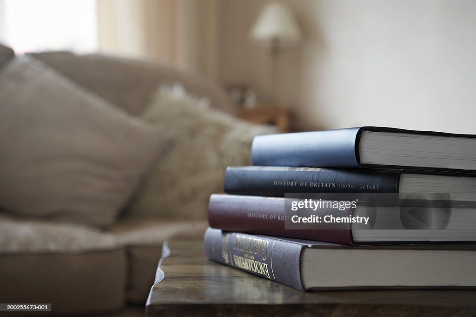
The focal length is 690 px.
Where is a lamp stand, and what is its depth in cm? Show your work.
Position in the image: (274, 70)
Edge pixels: (274, 102), (275, 38)
Size in pixels = √((275 − 274)² + (102 − 38)²) = 64 px
True size ≈ 32.6 cm
Distance from the camera = focal length × true size / size in pixels = 690 × 32.6 / 64 = 351.5 cm
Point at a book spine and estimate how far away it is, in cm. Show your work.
Position in the image: (307, 180)
Edge pixels: (225, 180), (397, 180)
Size in pixels = 397 − 225 = 172 px
True size ≈ 22.9 cm
Distance from the camera = focal length × true size / size in pixels = 690 × 22.9 / 172 = 91.9 cm
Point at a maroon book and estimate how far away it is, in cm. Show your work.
Position in the image: (273, 218)
Edge pixels: (208, 208), (350, 231)
Size in pixels = √((350 − 208)² + (231 − 208)²) = 144 px
True size ≈ 19.6 cm
Distance from the camera = focal length × true size / size in pixels = 690 × 19.6 / 144 = 93.9 cm
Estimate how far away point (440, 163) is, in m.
0.90
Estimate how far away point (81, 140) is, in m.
1.67
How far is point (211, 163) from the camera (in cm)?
170.6
